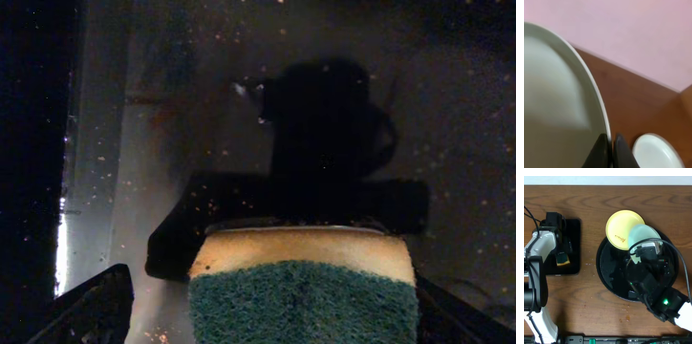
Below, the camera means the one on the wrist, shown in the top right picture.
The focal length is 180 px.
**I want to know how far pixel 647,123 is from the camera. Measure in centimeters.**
57.8

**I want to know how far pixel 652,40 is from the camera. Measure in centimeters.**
62.7

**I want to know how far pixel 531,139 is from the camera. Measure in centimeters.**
11.2

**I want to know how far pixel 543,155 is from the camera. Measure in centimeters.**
11.0

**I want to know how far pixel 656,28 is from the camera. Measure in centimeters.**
59.6

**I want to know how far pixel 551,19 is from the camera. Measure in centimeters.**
51.1

